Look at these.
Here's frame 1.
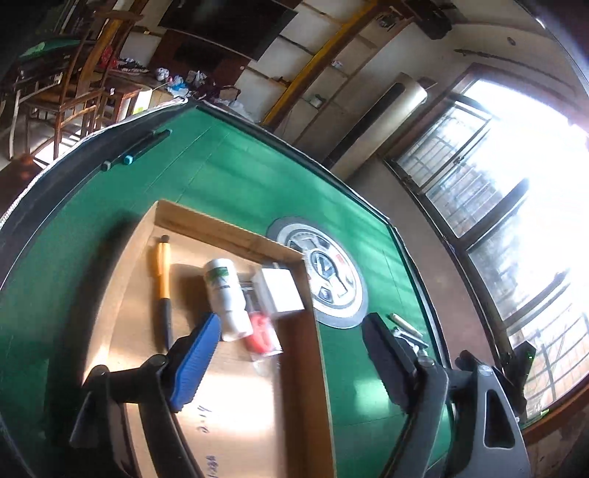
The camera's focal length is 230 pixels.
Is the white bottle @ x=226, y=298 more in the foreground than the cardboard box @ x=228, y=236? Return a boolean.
true
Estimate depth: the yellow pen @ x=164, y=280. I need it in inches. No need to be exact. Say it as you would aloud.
eight inches
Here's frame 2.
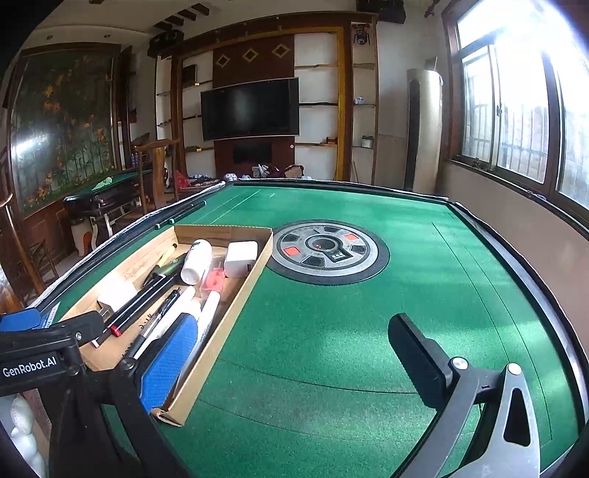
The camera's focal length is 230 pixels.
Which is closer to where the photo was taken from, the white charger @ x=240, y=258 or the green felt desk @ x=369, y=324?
the green felt desk
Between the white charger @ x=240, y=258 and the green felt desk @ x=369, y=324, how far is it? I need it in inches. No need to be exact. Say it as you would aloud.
seven inches
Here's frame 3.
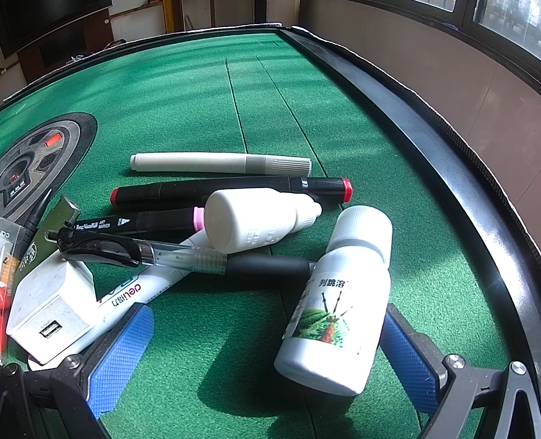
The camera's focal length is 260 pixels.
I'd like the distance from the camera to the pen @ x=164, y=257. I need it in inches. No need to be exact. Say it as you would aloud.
four inches
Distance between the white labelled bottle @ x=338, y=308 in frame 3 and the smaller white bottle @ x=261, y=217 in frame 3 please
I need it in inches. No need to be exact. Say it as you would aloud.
two inches
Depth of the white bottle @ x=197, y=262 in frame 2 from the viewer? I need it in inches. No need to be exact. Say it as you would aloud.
twelve inches
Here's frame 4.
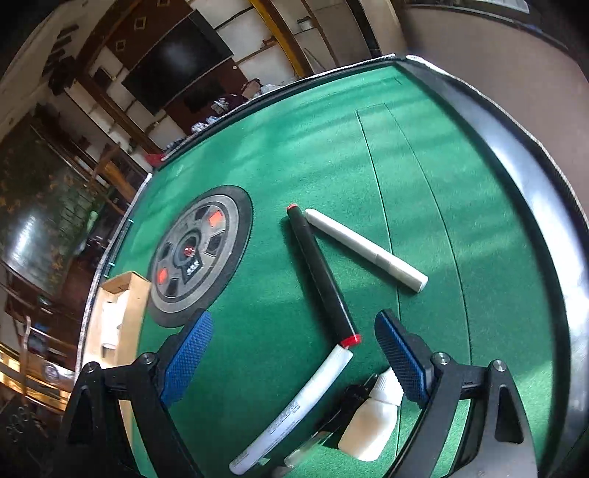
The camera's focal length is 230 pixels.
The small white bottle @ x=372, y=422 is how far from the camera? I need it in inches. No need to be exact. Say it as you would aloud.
four inches
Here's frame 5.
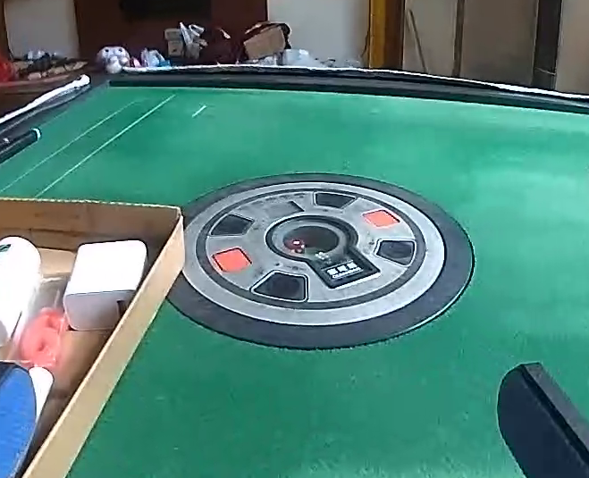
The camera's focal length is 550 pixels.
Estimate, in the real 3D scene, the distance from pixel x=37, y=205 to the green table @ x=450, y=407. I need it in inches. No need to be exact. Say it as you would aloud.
twelve inches
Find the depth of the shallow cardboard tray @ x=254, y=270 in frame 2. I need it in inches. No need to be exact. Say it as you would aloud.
eleven inches
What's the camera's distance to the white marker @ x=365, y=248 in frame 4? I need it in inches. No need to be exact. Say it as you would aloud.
seven inches
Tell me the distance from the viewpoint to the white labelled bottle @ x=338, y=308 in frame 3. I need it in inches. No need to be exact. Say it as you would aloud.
three inches
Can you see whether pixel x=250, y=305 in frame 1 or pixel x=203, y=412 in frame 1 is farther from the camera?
pixel x=250, y=305 in frame 1
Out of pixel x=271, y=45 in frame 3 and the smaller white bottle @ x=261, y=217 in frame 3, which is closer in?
the smaller white bottle @ x=261, y=217 in frame 3
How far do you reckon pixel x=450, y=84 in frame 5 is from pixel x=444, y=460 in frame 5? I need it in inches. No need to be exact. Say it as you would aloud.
twenty-five inches
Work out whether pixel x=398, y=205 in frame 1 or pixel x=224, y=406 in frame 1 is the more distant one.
pixel x=398, y=205 in frame 1
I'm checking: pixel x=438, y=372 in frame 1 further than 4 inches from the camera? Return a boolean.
false
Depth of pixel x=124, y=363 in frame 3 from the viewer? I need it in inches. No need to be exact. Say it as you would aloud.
three inches
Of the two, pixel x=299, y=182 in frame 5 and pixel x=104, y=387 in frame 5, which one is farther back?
pixel x=299, y=182 in frame 5
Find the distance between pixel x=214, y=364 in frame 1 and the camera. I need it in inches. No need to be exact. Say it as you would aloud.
seven inches
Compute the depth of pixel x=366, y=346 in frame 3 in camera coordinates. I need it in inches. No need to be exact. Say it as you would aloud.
three inches
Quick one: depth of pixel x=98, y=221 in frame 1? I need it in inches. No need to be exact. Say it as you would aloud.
seven inches
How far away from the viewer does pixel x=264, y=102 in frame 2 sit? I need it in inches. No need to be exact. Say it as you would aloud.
eighty-four inches
